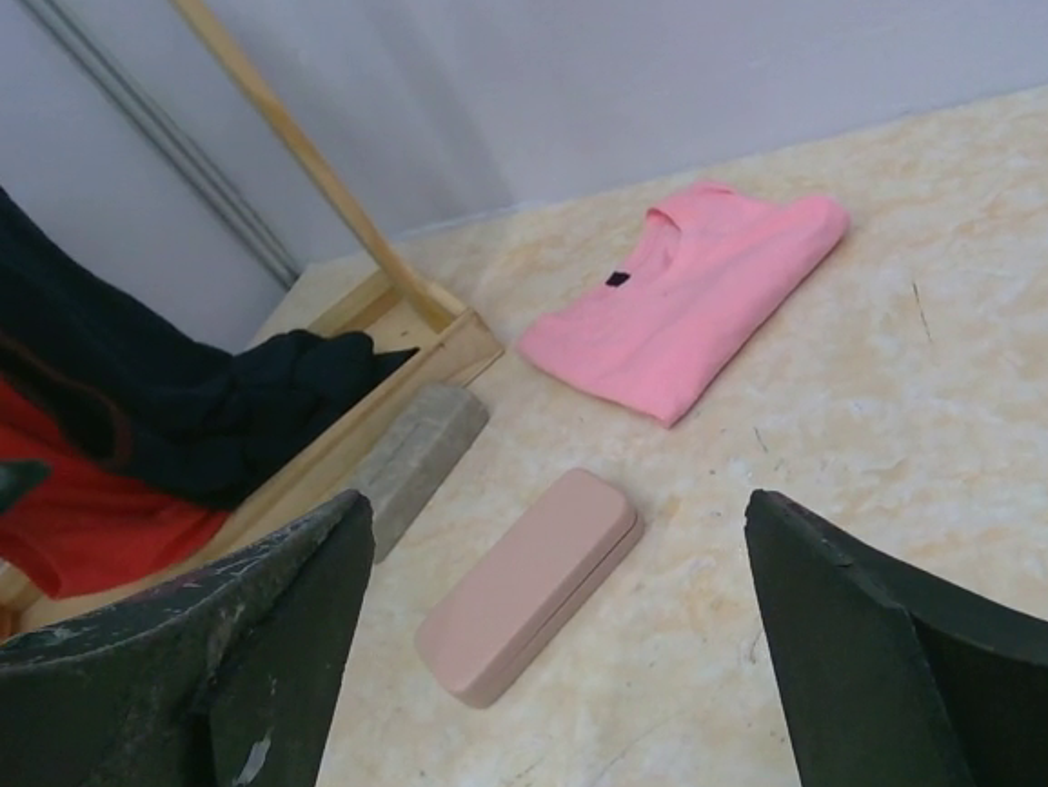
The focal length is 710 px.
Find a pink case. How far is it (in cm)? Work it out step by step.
Position in the image: (502, 613)
Edge pixels: (440, 681), (614, 487)
Apparent span = √((614 − 440)² + (681 − 487)²) = 261 px
Physical span ≈ 16.0 cm
Depth = focal length × physical span ÷ apparent span = 710 × 16.0 ÷ 261 = 43.5 cm
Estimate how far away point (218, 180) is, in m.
0.970
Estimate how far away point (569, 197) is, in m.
0.843
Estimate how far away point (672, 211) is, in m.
0.671
